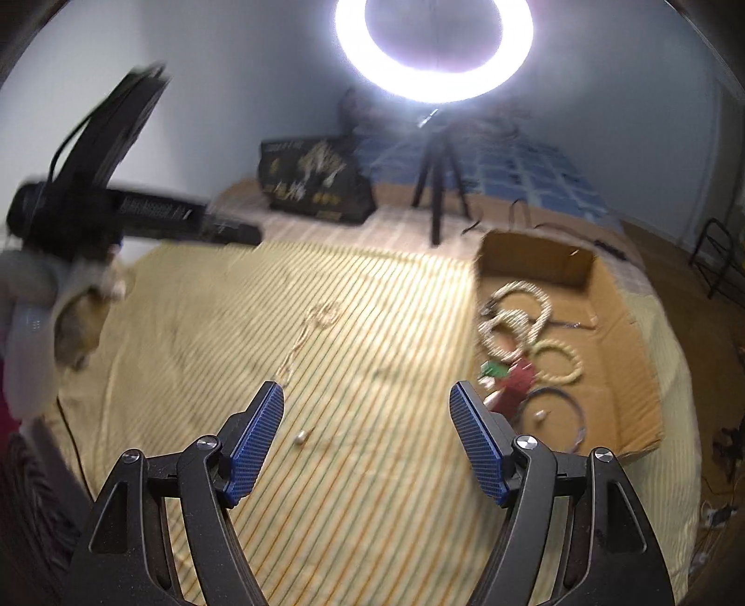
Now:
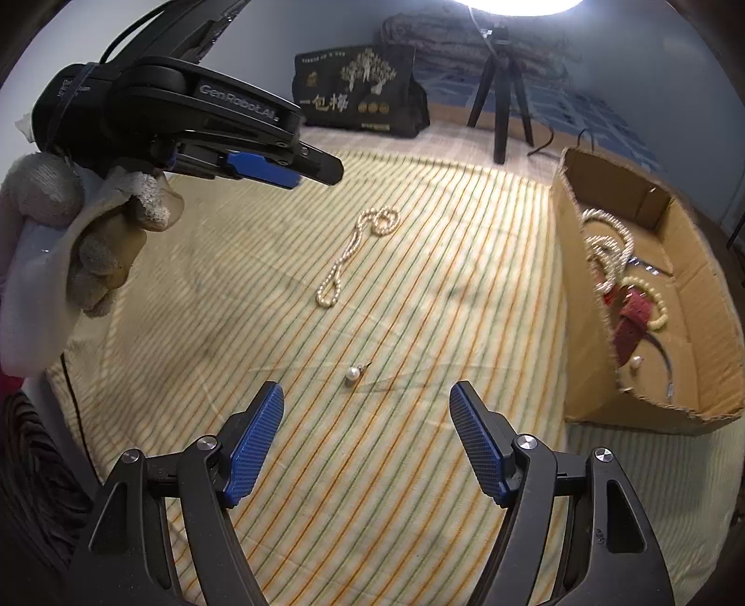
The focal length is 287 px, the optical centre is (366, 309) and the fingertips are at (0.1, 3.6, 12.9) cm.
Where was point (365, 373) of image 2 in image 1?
[310, 435]
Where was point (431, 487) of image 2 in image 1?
[359, 516]
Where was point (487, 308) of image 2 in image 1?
[404, 384]
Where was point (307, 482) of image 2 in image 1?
[271, 513]
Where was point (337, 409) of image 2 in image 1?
[290, 462]
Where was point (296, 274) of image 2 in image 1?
[260, 359]
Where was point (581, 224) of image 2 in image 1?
[491, 304]
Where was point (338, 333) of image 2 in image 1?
[291, 406]
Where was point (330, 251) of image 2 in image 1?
[286, 339]
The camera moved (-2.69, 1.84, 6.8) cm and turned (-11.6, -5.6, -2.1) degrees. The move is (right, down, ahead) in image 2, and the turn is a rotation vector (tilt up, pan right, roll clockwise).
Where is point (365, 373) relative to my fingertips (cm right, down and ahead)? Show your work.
Same point in image 1: (310, 435)
Lens distortion: too large to triangulate
Depth by eye ≈ 17.7 cm
Right of the camera = (x - centre x) · depth / focal length = (365 - 366) · 17.7 / 287 = -0.1 cm
Down from the camera = (y - centre y) · depth / focal length = (373 - 309) · 17.7 / 287 = 3.9 cm
From the fingertips = (right, down, depth) - fingertips = (-0.1, 3.9, 17.7) - (0.1, 3.6, 12.9) = (-0.2, 0.3, 4.8) cm
Is that point where the fingertips would close? no
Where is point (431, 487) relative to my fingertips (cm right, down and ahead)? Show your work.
Same point in image 1: (359, 516)
Lens distortion: too large to triangulate
Depth by eye ≈ 13.3 cm
Right of the camera ≈ 3.6 cm
Down from the camera ≈ 9.8 cm
From the fingertips = (right, down, depth) - fingertips = (3.6, 9.8, 13.3) - (0.1, 3.6, 12.9) = (3.5, 6.2, 0.4) cm
Is that point where the fingertips would close? no
